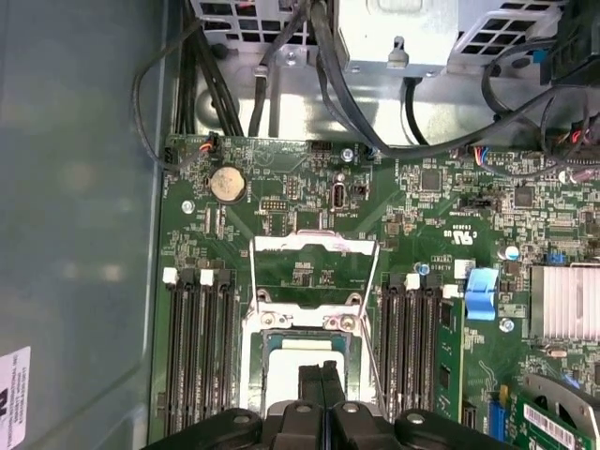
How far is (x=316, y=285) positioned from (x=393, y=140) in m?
0.11

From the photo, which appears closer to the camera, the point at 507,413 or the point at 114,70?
the point at 114,70

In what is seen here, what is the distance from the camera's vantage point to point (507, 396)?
0.21 m

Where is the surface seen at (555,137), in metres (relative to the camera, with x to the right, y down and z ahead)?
(0.161, -0.057, 0.230)

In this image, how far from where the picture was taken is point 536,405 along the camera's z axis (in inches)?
7.31

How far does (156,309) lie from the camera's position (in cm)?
21.8

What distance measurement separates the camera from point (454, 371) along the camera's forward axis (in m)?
0.20

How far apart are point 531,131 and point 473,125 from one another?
33 millimetres

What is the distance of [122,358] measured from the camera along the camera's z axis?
0.18m

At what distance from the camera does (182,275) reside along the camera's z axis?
0.20m

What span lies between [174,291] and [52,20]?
14.1 centimetres

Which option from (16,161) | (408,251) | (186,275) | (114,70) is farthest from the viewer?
(408,251)

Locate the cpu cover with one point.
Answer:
(315, 240)

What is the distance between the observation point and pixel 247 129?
241 millimetres

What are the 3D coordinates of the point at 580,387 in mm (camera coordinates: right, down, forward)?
(170, 96, 222)

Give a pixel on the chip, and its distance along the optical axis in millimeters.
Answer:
(300, 349), 213 millimeters

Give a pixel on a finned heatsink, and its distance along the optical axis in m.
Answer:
(562, 300), 0.212 m

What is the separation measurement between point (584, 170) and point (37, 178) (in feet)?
0.90

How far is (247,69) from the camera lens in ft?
0.80

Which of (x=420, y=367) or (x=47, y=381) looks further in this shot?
(x=420, y=367)
